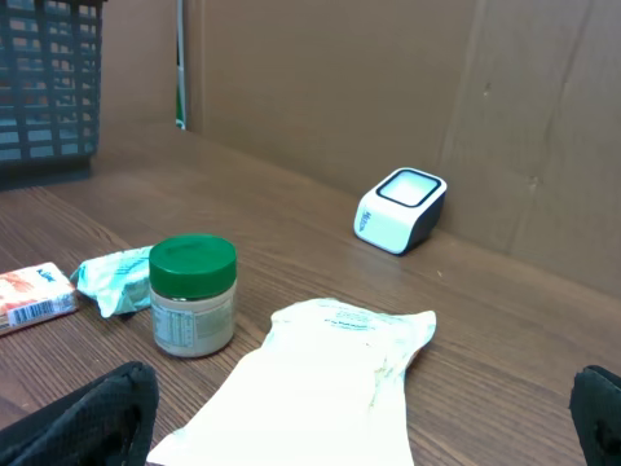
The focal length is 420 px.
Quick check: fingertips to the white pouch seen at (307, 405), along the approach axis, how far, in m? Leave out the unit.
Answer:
0.142
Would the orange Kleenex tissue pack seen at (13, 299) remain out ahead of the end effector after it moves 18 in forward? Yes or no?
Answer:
no
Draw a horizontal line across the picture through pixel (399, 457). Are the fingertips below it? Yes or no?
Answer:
no
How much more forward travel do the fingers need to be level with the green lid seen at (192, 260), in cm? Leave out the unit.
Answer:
21.4
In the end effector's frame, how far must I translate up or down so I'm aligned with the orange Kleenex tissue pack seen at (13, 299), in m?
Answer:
0.119 down
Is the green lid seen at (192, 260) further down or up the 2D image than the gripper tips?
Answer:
up
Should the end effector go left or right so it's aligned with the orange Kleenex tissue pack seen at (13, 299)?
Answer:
left
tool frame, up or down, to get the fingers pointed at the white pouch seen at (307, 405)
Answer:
down
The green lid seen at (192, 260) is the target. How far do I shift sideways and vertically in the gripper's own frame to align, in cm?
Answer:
14.3 to the left and 8.5 down
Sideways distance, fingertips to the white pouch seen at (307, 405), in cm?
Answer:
4.7 to the left
